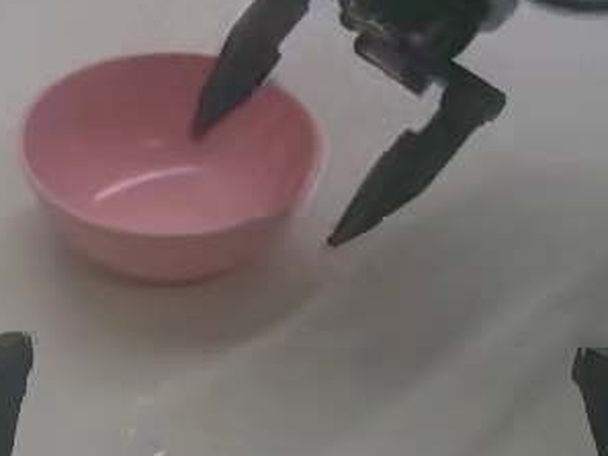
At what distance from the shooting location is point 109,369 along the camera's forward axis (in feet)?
1.073

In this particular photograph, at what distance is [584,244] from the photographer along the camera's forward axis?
412 mm

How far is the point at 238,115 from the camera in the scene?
392 mm

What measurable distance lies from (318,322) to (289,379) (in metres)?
0.034

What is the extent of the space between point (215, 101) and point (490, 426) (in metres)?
0.180

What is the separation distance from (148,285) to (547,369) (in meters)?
0.178

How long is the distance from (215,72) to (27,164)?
0.089 meters

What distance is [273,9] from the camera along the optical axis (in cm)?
32.8

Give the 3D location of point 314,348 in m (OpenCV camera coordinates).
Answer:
(0.003, 0.052, 0.347)

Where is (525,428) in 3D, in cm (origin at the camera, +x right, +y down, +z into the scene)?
(8.9, 8.1, 32.8)

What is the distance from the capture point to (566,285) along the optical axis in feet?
1.277

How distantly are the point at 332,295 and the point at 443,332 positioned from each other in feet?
0.170

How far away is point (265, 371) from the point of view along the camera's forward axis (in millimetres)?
335

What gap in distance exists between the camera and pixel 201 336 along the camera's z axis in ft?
1.131

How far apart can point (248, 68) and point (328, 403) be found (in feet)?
0.473

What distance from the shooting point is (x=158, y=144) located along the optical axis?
0.402 meters

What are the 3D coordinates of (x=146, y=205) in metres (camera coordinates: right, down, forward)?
(-0.076, -0.010, 0.387)

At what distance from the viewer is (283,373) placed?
1.099 feet
